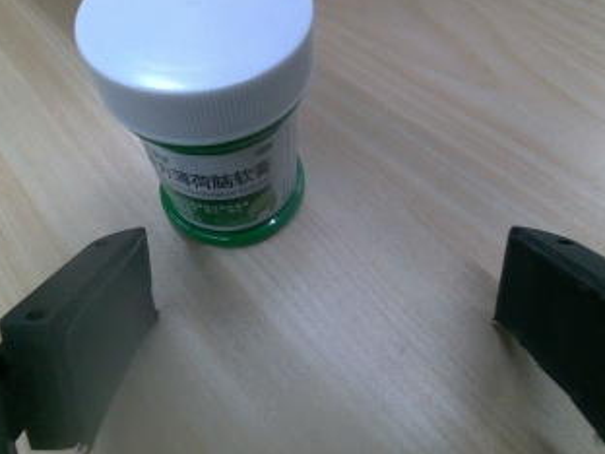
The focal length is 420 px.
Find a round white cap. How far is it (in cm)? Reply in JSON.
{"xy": [196, 55], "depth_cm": 6.5}
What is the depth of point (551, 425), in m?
0.091
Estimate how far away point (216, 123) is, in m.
0.068
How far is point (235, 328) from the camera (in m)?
0.102
